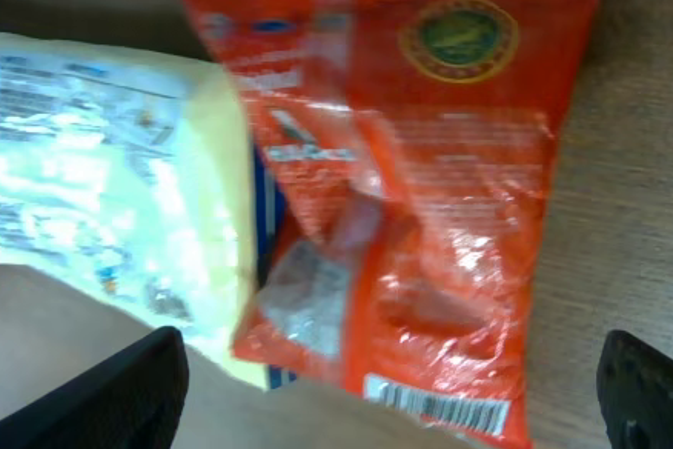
Input: Someone faces the lens and wants the yellow packet at pixel 89,182. Starting from the red packet at pixel 418,160, which way should they reach, their right or left?
Output: right
Input: Turn this picture upside down. Is the red packet at pixel 418,160 then on the left or right of the yellow packet at pixel 89,182?
Output: left
Input: If the camera focused exactly on the red packet at pixel 418,160, would the yellow packet at pixel 89,182 be blurred because it lies behind the focus or in front of the focus?
Output: behind the focus
